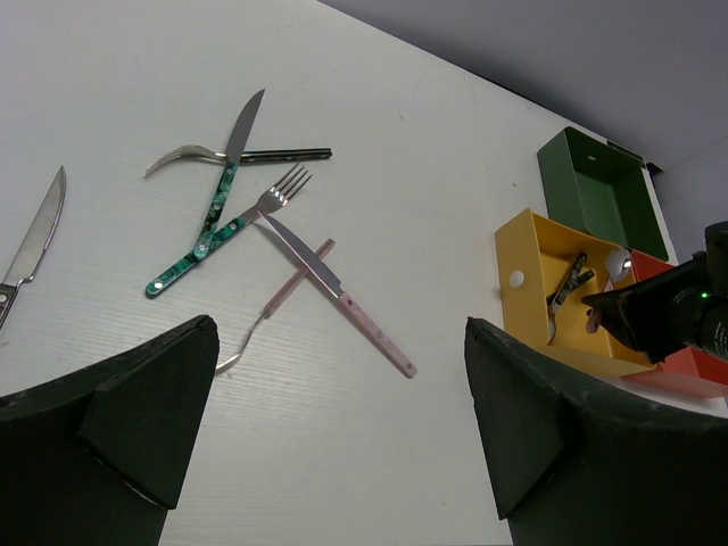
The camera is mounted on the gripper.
Tell me if the surface at x=176, y=428 is beyond 0.2 meters from the camera. Yes or no?
no
Give the depth of the surface at x=240, y=229 relative to the camera. [meters]
0.454
The surface at x=634, y=175 vs the surface at x=257, y=463: is the first one farther from the camera? Yes or no?
yes
What depth would a depth sensor at the camera report for the surface at x=597, y=178 in meters?
0.798
What's the depth to the surface at x=630, y=132 in meters?
0.880
